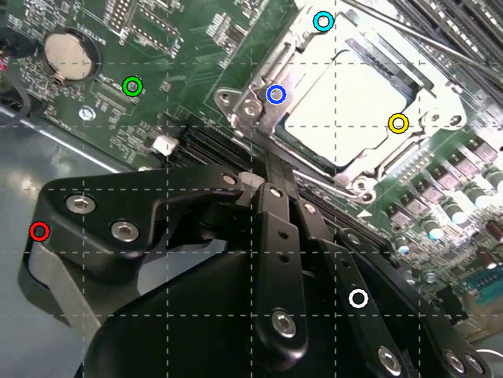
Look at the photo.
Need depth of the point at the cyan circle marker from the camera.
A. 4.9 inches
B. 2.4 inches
A
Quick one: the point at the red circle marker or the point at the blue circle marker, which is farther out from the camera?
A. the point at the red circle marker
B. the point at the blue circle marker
B
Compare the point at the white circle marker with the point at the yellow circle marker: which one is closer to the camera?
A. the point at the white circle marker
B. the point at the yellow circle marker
A
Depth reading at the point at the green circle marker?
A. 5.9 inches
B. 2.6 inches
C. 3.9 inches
A
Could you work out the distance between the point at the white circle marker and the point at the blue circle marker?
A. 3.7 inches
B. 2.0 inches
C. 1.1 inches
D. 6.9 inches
A
